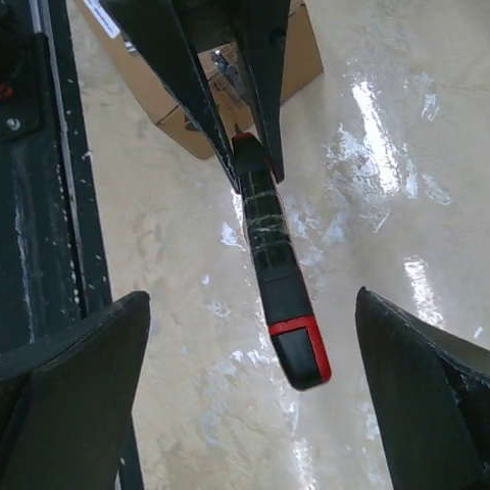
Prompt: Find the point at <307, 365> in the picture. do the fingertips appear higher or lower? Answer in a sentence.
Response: In the picture, the fingertips appear higher than the point at <307, 365>.

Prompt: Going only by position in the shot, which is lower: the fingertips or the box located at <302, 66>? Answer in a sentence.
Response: In the shot, the fingertips appear lower than the box located at <302, 66>.

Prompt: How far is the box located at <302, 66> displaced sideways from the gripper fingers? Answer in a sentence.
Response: I need to move sideways to line up with the box located at <302, 66>, and the move is 4.3 centimeters to the right.

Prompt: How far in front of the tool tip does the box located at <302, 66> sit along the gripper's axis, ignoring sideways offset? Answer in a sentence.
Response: Depth-wise, along the approach, the box located at <302, 66> lies in front of the fingers by 26.8 centimeters.

